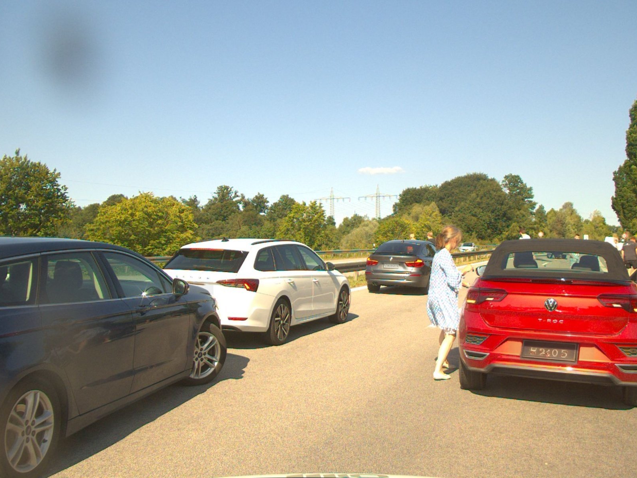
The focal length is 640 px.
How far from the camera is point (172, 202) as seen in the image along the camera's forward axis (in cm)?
4847

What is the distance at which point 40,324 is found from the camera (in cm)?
404

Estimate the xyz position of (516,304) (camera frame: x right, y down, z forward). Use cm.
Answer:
(183, 57, 600)

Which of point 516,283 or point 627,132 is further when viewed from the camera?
point 627,132

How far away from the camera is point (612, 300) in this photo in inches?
225

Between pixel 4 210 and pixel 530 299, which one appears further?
pixel 4 210

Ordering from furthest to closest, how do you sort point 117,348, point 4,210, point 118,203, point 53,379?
point 118,203, point 4,210, point 117,348, point 53,379

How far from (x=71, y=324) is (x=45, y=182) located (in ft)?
123

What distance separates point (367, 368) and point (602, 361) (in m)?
2.78

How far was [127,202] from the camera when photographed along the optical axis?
47.3 metres

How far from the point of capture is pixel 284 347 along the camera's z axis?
29.3 ft

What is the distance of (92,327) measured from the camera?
14.7 feet

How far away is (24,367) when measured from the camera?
3761mm

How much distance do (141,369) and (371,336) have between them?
5.41 metres

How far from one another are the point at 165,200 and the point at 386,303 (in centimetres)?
3634

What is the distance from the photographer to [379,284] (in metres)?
18.4

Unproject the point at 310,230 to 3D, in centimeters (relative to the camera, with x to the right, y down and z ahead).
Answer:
(-92, -100, 7639)

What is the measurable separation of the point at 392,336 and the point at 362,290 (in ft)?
27.5

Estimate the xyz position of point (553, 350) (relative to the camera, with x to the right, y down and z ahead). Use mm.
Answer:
(2143, 969, 5914)

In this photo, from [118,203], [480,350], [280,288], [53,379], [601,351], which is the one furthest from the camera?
[118,203]

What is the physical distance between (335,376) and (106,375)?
3154 millimetres

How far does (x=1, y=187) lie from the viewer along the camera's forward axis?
37028 millimetres

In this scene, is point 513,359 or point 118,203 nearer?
point 513,359
